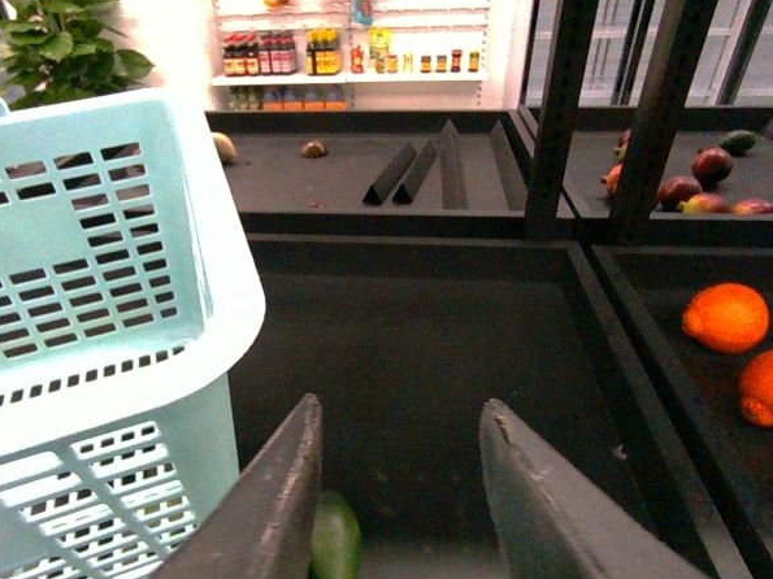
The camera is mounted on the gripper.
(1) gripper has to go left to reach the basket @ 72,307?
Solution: Yes.
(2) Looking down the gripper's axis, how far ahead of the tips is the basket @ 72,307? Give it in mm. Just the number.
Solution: 267
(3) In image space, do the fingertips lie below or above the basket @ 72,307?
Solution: Below.
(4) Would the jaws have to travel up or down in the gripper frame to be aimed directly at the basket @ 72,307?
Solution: down
